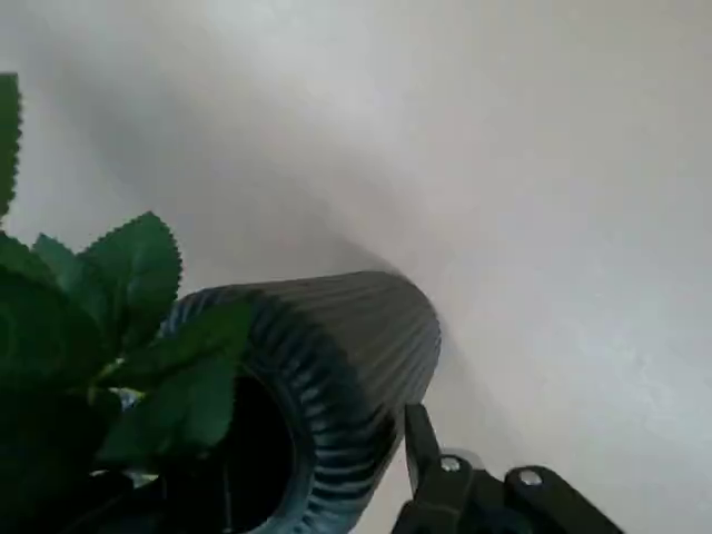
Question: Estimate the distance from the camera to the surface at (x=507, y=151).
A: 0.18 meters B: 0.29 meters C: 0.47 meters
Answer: B

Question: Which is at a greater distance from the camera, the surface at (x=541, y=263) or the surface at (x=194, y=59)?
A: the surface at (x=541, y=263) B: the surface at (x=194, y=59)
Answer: B

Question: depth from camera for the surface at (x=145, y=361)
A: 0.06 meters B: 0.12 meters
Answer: B

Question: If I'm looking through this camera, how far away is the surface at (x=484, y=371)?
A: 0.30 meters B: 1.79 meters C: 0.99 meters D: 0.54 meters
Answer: A

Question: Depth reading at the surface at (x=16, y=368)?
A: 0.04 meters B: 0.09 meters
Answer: B

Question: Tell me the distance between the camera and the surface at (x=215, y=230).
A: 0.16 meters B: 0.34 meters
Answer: B

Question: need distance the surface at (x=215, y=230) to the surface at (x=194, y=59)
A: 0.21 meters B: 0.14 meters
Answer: B

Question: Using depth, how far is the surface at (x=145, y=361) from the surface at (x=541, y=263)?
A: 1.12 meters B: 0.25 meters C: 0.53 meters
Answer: B

